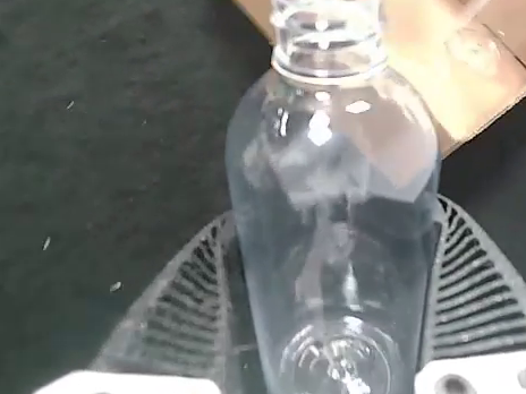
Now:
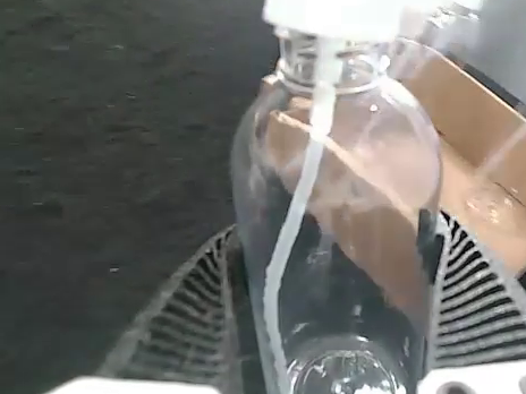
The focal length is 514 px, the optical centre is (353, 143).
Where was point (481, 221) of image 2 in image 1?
[463, 64]
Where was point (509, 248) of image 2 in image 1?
[487, 94]
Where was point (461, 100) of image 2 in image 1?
out of view
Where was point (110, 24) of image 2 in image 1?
out of view
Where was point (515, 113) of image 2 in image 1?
out of view
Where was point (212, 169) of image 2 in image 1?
out of view
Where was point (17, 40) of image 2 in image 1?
out of view
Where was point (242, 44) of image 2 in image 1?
out of view
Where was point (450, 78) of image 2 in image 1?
out of view
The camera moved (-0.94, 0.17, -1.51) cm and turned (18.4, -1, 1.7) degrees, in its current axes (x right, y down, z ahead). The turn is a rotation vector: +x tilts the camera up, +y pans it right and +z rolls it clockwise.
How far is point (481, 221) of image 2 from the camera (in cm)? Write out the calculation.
Same point in image 1: (463, 64)
Lens distortion: small
Without the rotation = (463, 64) rotated by (-18.4, 1, -1.7) degrees = (473, 227)
Shift in x = 473 - 481 = -8 px, too small to triangulate
Depth ~ 31.5 cm
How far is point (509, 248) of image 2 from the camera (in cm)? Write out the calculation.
Same point in image 1: (487, 94)
Lens distortion: small
Without the rotation = (487, 94) rotated by (-18.4, 1, -1.7) degrees = (500, 257)
Shift in x = 500 - 509 = -9 px, too small to triangulate
Depth ~ 30.6 cm
